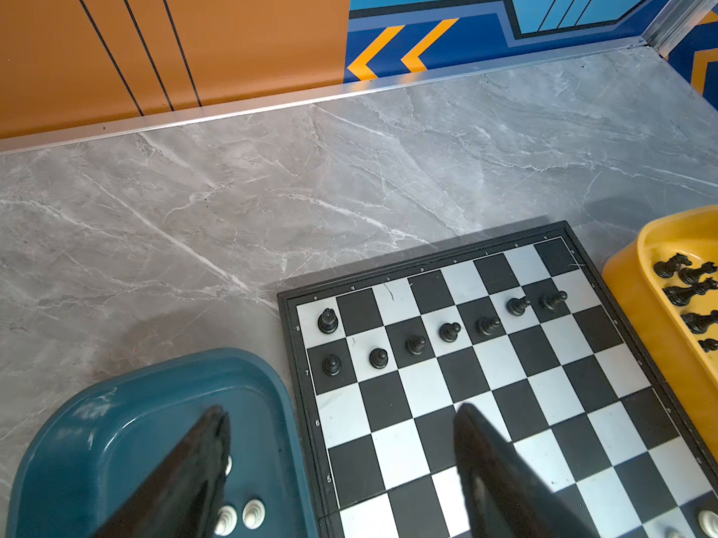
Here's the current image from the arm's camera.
Which side of the blue tray located at (114, 430) do I nudge, right or left, so it ends up farther from the middle of the image?
=> right
Would pulling the board located at (560, 376) to the right bring it closer to the centre of the photo?
=> no
